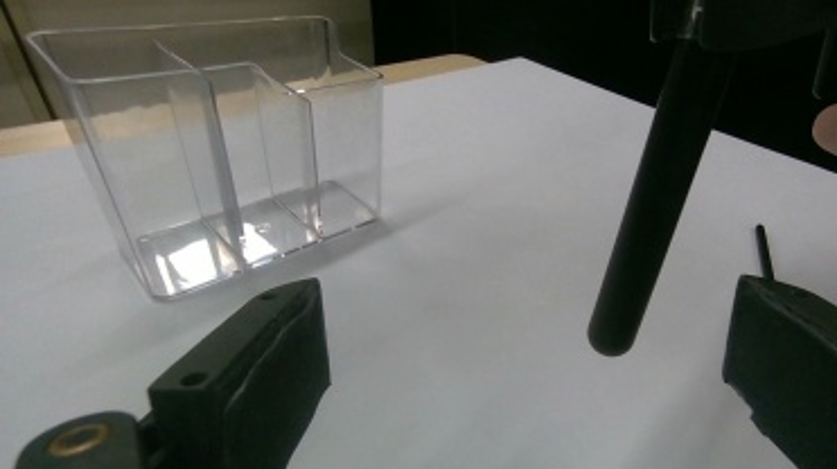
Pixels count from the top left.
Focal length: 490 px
How big is the dark shaft @ 698,75 along its longest side?
Answer: Approximately 6.6 centimetres.
Which would the camera see as farther away: the organizer or the dark shaft @ 698,75?
Answer: The organizer.
